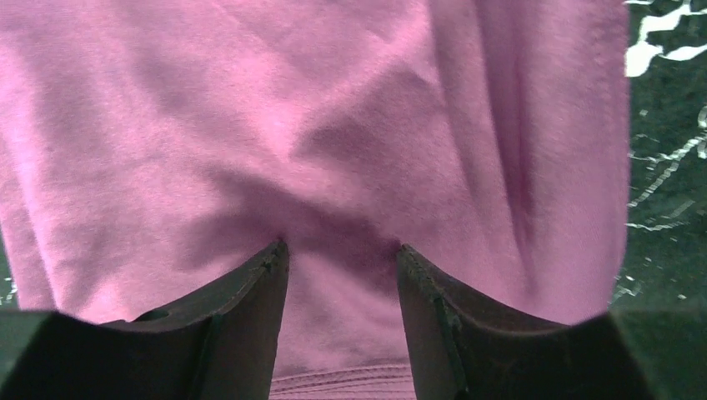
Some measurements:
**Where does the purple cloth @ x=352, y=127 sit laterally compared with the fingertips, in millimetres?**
right: 4 mm

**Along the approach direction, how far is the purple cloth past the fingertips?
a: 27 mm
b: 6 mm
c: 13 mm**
a

